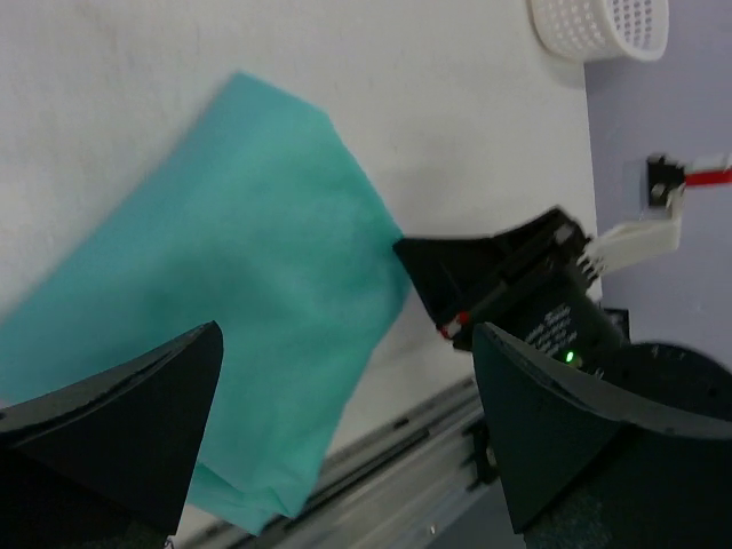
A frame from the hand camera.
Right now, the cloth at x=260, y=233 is 0.119 m from the gripper tips.
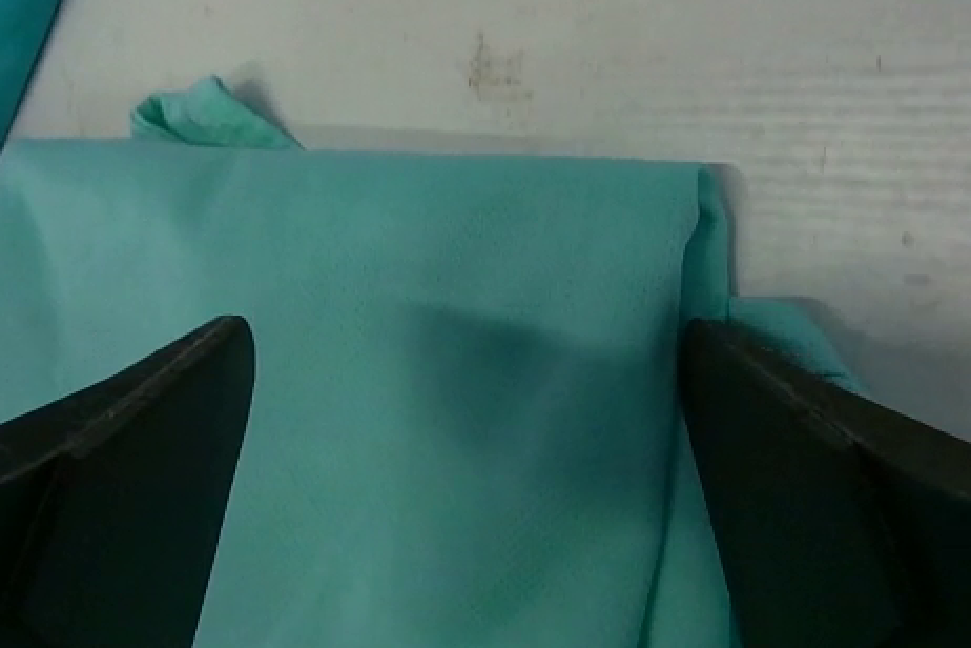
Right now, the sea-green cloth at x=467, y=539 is 0.046 m from the gripper tips.
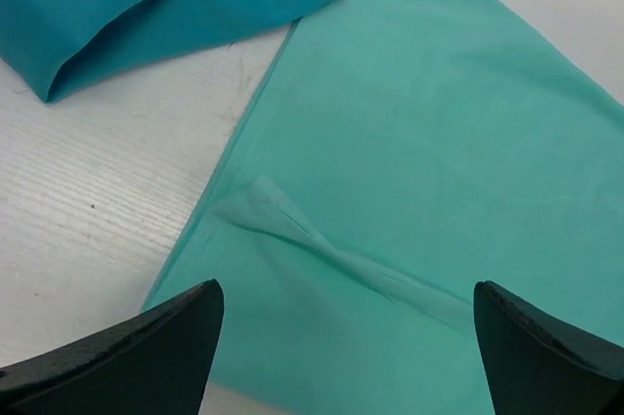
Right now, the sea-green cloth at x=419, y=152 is 0.182 m from the gripper tips.
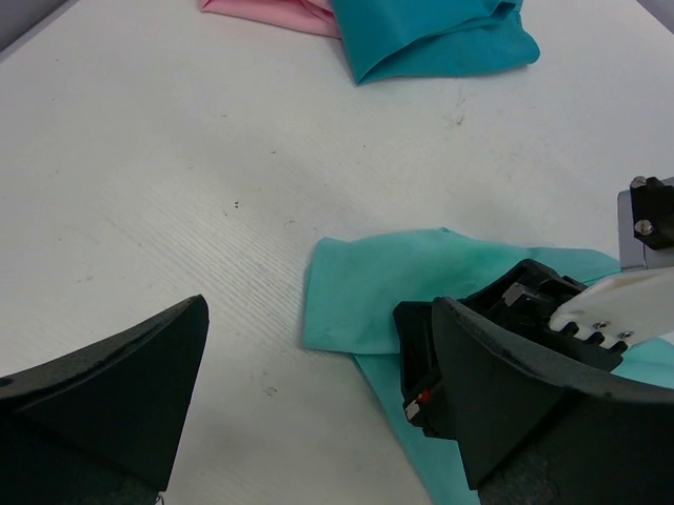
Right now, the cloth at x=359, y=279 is 0.149 m from the gripper tips.
